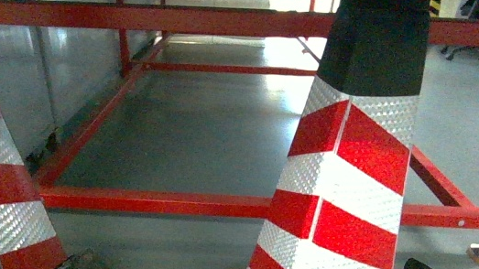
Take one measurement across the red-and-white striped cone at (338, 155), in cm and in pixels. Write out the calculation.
Actual span ≈ 15.9 cm
Opposite edges: (291, 148), (407, 166)
Span in pixels = √((407 − 291)² + (166 − 148)²) = 117 px
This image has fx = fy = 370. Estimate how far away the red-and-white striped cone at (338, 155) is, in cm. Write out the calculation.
Depth = focal length × actual span ÷ span in pixels = 370 × 15.9 ÷ 117 = 50.3 cm
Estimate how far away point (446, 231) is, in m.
1.04
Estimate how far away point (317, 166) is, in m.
0.48
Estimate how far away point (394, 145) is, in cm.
46.5
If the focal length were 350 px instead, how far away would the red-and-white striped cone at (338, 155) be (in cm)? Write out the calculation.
Depth = focal length × actual span ÷ span in pixels = 350 × 15.9 ÷ 117 = 47.6 cm
